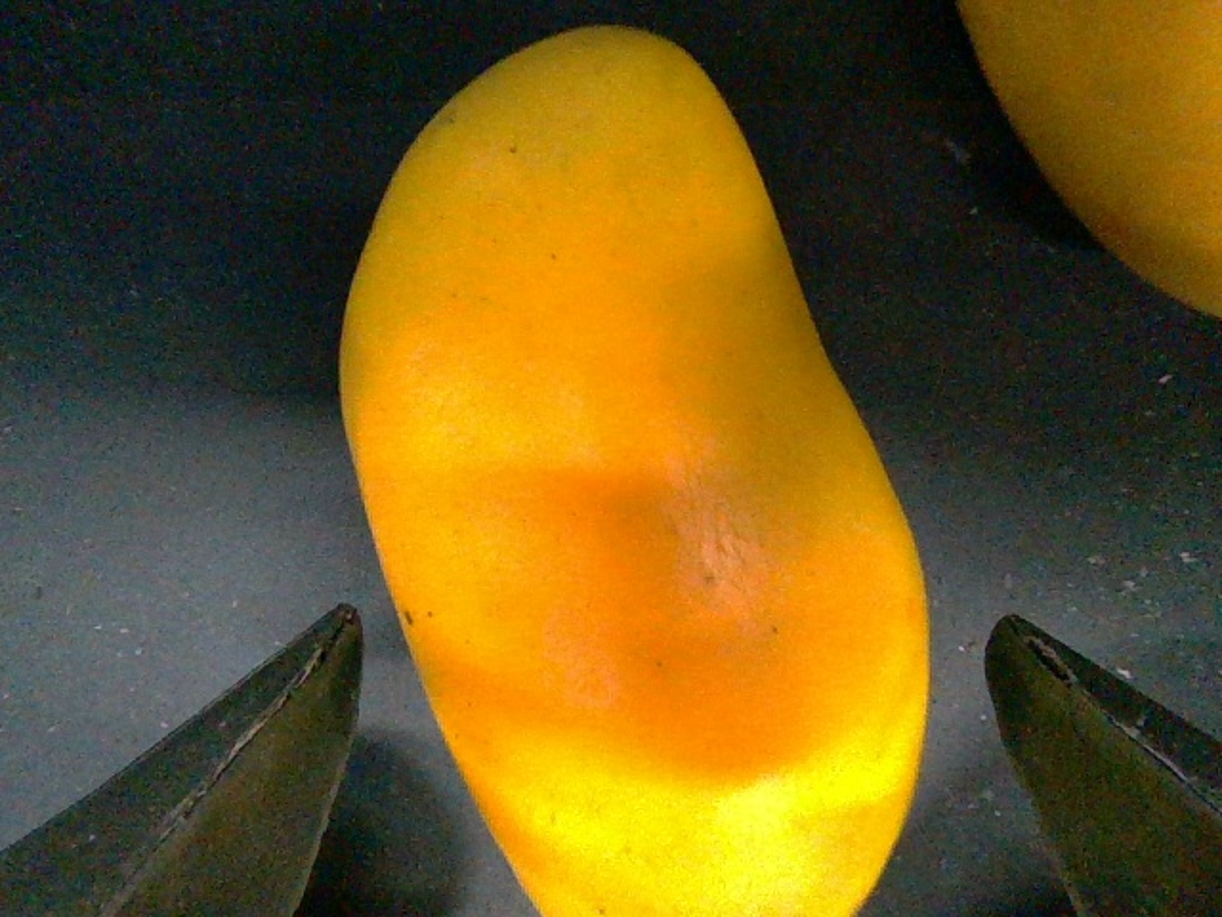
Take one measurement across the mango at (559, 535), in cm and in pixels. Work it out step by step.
Physical span ≈ 5.7 cm
Opposite edges: (394, 604), (856, 412)
Span in the image = √((856 - 394)² + (604 - 412)²) = 500 px
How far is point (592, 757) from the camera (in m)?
0.076
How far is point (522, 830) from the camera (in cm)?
8.3
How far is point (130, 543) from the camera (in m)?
0.113
